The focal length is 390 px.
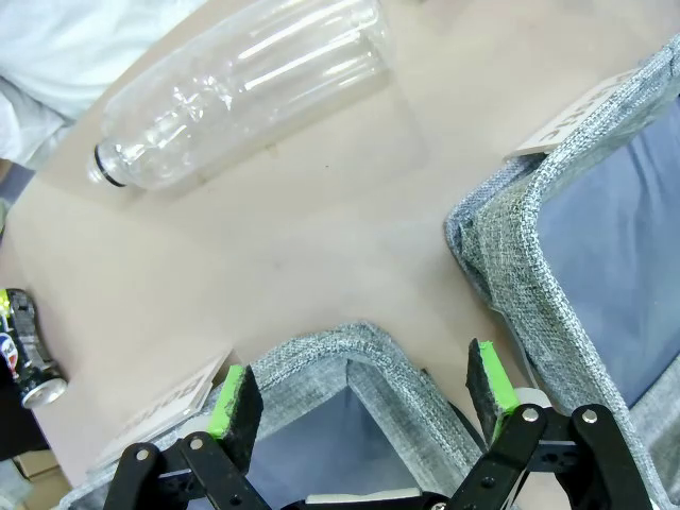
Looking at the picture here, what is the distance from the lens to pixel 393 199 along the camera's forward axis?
25.2cm

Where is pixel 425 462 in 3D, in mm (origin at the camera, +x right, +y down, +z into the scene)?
(55, 133, 226)

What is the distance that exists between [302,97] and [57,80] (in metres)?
0.26

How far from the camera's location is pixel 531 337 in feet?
0.52

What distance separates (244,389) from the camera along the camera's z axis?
0.411 ft

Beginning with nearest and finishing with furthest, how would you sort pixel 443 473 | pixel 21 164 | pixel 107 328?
pixel 443 473, pixel 107 328, pixel 21 164

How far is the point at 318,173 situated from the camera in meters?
0.26

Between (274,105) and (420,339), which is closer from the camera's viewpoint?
(420,339)

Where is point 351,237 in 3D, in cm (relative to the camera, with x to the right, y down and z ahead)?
(0.6, -1.5, 25.4)

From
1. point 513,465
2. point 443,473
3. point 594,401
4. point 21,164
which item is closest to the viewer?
point 513,465

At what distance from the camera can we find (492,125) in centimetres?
24.5

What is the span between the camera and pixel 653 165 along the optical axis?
0.715 feet

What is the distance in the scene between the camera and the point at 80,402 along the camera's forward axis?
11.09 inches

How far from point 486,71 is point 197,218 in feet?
0.80

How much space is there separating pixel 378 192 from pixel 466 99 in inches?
3.76

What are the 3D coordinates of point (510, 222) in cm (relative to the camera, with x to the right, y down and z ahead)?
(6.4, -1.4, 13.5)

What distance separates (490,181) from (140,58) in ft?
1.08

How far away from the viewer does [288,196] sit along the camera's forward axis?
264 millimetres

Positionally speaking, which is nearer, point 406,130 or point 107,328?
point 406,130

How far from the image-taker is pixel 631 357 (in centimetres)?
20.7

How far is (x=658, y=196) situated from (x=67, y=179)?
20.20 inches

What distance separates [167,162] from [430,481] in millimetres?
310

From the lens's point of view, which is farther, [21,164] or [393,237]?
[21,164]
